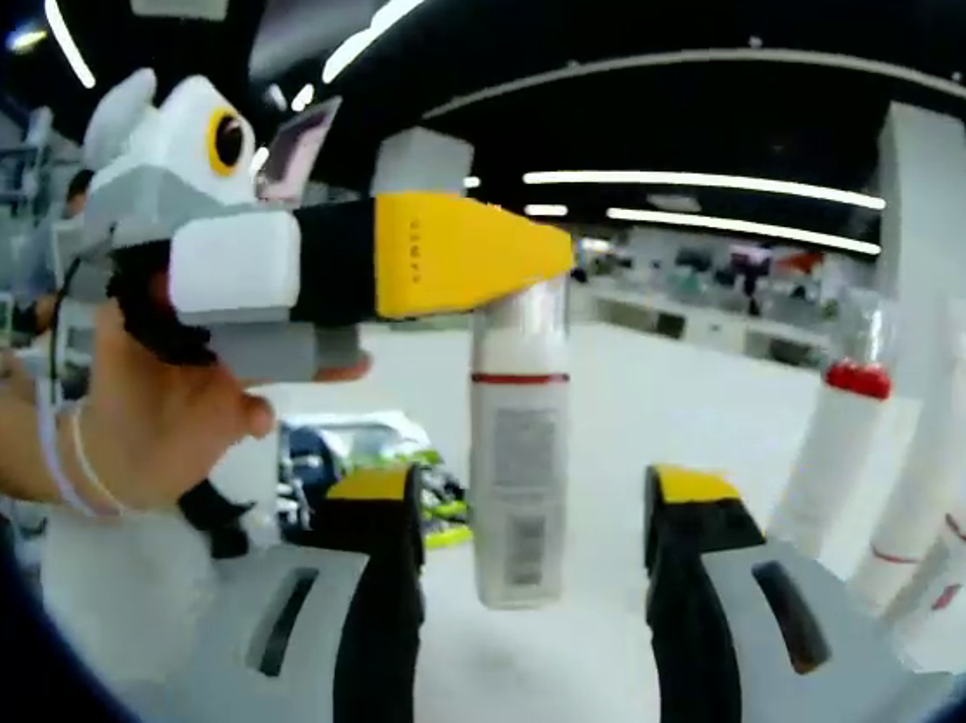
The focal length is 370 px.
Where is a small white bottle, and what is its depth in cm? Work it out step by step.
Position in the image: (521, 333)
Endpoints: (471, 441), (565, 443)
Size in pixels = sqrt((565 - 471)^2 + (443 - 441)^2) = 94 px
Actual size ≈ 2.5 cm
Distance = focal length * actual size / size in pixels = 370 * 2.5 / 94 = 9.8 cm
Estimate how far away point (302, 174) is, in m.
0.558
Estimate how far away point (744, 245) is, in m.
4.459
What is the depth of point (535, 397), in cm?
9.3
